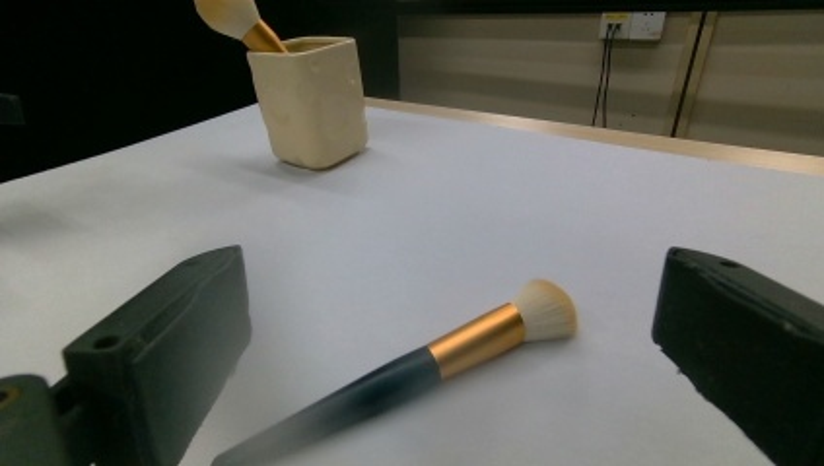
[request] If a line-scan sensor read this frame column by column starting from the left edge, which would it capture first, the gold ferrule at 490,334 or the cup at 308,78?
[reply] The cup.
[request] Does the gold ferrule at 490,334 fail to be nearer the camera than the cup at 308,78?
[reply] No.
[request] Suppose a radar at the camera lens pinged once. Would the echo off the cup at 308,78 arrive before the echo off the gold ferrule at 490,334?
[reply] No.
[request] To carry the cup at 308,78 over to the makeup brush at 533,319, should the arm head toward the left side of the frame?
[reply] No.
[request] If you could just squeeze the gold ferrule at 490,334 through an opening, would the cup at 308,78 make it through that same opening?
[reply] No.
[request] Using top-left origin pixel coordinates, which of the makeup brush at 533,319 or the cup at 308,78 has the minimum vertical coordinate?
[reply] The cup.
